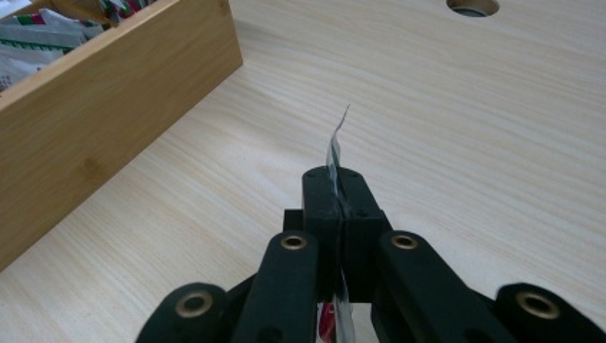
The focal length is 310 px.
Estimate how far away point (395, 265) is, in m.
0.064
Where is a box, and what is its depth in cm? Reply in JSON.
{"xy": [92, 109], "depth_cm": 17.8}
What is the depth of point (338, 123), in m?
0.228
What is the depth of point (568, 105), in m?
0.229
